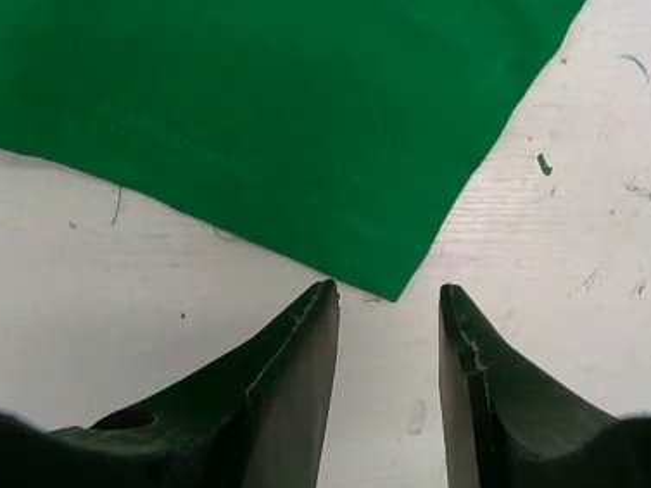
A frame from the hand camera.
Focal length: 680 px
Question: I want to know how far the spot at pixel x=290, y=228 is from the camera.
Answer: 0.221 m

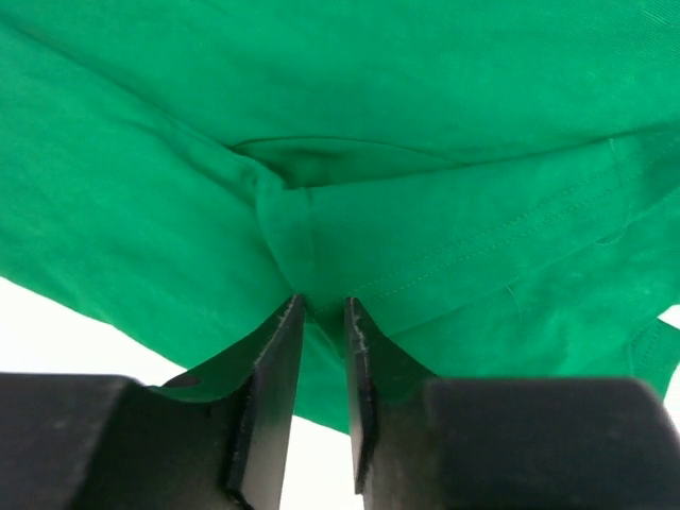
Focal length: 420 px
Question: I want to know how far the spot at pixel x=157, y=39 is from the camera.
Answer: 0.164 m

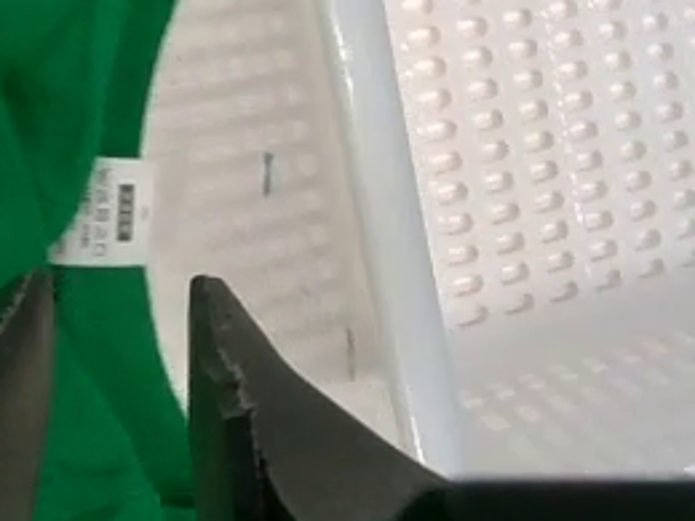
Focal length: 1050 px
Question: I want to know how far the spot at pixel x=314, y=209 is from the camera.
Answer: 0.313 m

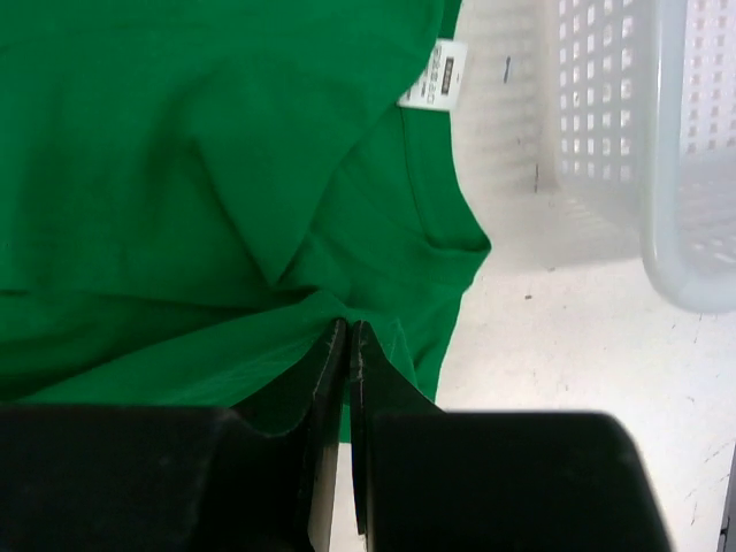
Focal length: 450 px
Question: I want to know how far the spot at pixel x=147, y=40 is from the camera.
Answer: 0.186 m

